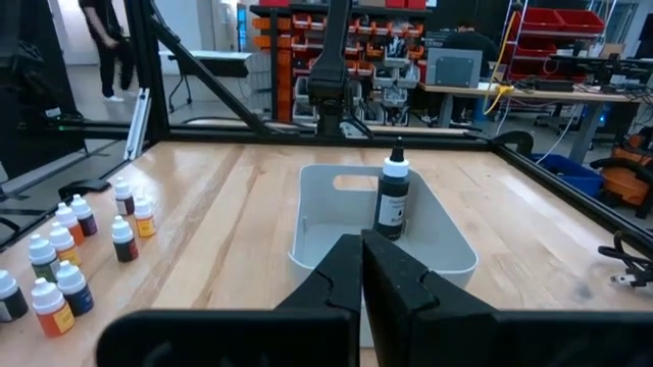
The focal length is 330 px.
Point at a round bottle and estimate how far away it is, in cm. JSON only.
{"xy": [44, 259], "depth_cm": 29.6}
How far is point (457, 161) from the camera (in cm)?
65.7
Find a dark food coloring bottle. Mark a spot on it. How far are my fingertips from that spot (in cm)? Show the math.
Where the fingertips would meet: pixel (360, 242), depth: about 10.9 cm
Dark food coloring bottle: pixel (393, 179), depth: about 36.5 cm
Forward = object depth - fingertip depth = 36.5 - 10.9 = 25.6 cm
Right of the fingertips: about 6.1 cm
Down from the fingertips: about -2.5 cm
Straight-line distance = sqrt(forward^2 + right^2 + down^2) = sqrt(25.6^2 + 6.1^2 + (-2.5)^2) = 26.4 cm
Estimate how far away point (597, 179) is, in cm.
224.5
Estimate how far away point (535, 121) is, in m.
3.866
